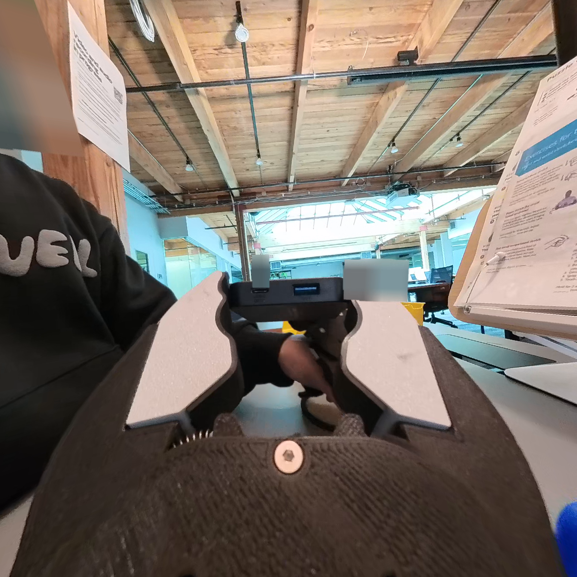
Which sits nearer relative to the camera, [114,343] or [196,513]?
[196,513]

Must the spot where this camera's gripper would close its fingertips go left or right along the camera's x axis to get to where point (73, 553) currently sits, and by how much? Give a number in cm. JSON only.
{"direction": "left", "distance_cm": 3.4}

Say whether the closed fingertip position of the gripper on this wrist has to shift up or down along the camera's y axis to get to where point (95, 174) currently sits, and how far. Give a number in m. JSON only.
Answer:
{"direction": "up", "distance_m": 0.388}

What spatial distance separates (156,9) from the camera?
186.3cm

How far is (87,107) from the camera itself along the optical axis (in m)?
0.841

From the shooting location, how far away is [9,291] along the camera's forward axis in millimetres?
238

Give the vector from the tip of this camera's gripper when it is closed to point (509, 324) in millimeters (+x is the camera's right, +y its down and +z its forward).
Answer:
(270, 52, 152)

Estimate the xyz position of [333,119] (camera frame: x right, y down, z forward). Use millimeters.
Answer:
(680, -2576, 3690)

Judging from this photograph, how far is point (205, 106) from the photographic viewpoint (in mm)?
2907

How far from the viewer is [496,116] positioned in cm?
409.0

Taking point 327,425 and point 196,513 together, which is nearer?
point 196,513

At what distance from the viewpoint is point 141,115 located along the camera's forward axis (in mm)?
3250

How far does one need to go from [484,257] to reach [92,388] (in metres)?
0.570

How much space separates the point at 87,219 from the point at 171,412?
0.408 m

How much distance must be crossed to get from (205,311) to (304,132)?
4601 mm

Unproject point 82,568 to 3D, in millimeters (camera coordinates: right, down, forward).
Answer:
(-32, 43, 37)

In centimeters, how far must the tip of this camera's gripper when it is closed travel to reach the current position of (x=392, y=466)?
10.7

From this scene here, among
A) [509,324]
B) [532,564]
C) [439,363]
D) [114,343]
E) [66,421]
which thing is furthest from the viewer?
[114,343]

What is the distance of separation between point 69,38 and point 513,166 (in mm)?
1307

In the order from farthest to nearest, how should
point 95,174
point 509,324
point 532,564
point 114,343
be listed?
point 95,174, point 114,343, point 509,324, point 532,564

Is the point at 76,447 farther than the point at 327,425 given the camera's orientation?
No

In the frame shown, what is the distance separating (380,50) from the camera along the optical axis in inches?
105.46

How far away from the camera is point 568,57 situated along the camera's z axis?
1.846 feet

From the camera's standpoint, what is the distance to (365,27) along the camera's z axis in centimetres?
242.3

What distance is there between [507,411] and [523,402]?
3.6cm

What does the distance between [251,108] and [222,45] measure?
0.789m

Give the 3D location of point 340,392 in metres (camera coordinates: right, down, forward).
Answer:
(0.016, 0.033, 0.076)
